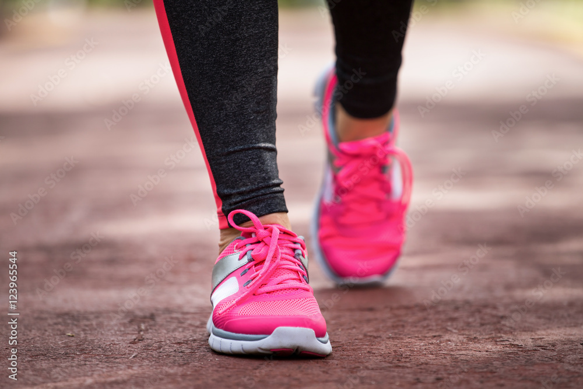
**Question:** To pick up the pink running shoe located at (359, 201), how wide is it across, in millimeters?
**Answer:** 102 millimeters.

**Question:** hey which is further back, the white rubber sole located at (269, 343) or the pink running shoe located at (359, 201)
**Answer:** The pink running shoe.

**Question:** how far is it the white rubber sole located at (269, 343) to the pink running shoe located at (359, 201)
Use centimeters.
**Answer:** 32.2 centimeters.

